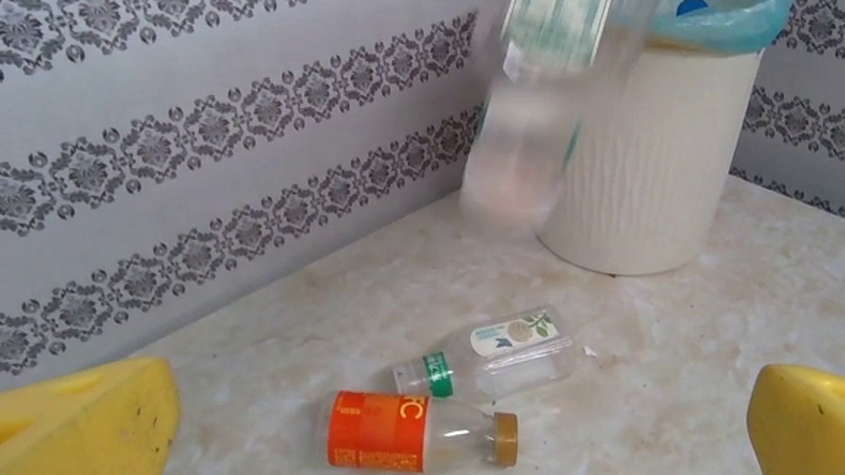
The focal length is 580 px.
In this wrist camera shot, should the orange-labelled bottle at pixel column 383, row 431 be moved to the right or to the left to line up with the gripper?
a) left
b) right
b
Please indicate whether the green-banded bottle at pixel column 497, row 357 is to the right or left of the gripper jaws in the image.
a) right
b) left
a
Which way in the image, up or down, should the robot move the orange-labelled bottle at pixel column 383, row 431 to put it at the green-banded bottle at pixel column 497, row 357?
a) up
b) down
a
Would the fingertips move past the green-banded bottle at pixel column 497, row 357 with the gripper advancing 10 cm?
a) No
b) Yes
a
